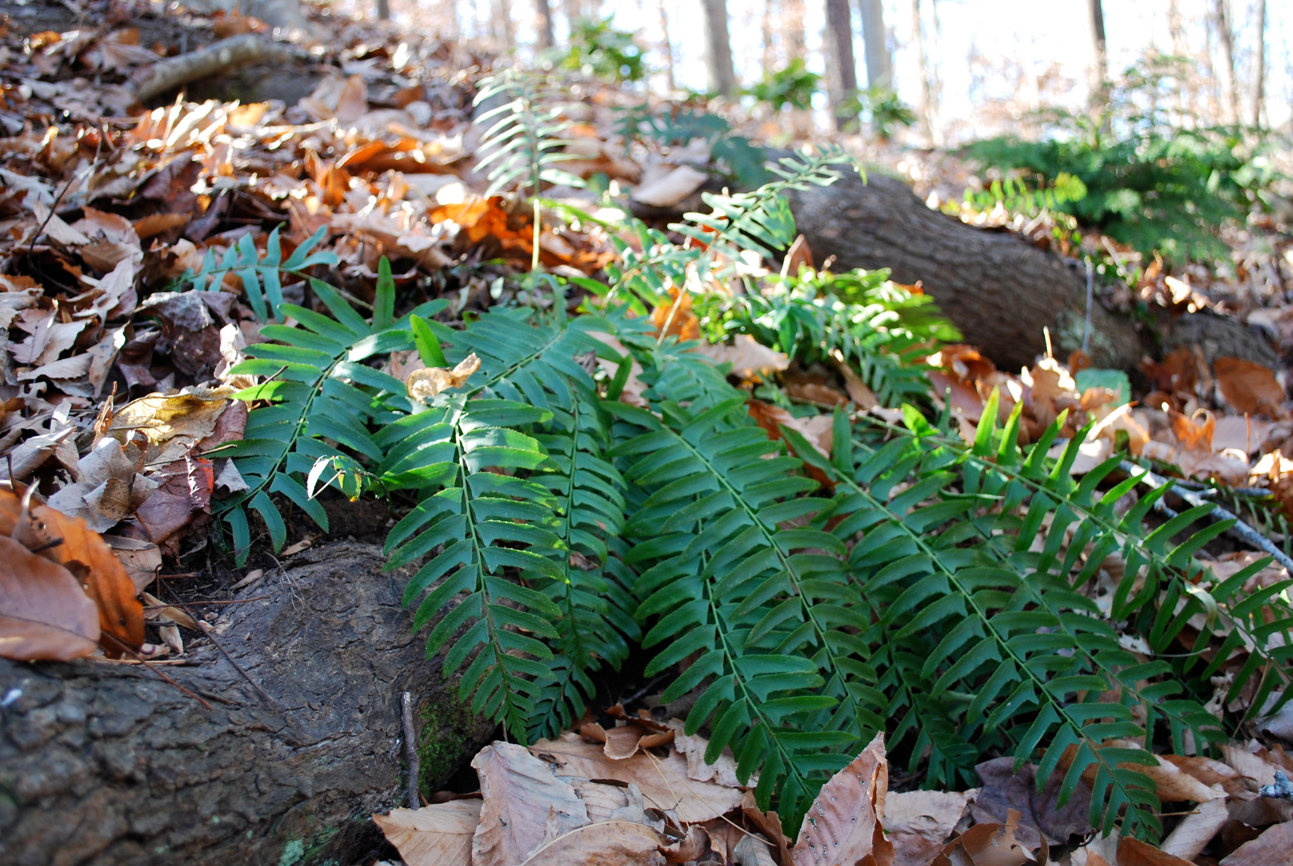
**Give the true size of the curled dry leaf at pixel [644, 774] along its longest axis.**
In the real world, the longest dimension of the curled dry leaf at pixel [644, 774] is about 5.1 inches.

**Give the true size of the thin stick at pixel [410, 750] along its longest axis.**
In the real world, the longest dimension of the thin stick at pixel [410, 750] is about 2.7 inches.

**what is distance of the thin stick at pixel [410, 750] to the camera**
The z-distance from the camera to the thin stick at pixel [410, 750] is 20.9 inches.

**Would a 3 inches slot accommodate the fallen log at pixel [992, 281] widthwise?**
No

**Compare the curled dry leaf at pixel [644, 774] with the fallen log at pixel [992, 281]: which one is closer to the camera?**
Comparing the curled dry leaf at pixel [644, 774] and the fallen log at pixel [992, 281], the smaller distance from the camera belongs to the curled dry leaf.

**Not the length, the width: how wide is the thin stick at pixel [410, 750]?**
The breadth of the thin stick at pixel [410, 750] is about 0.3 inches.

**I want to know how far the young fern frond at pixel [747, 596] is from the camera.**
In camera coordinates, the young fern frond at pixel [747, 596] has a depth of 22.8 inches.

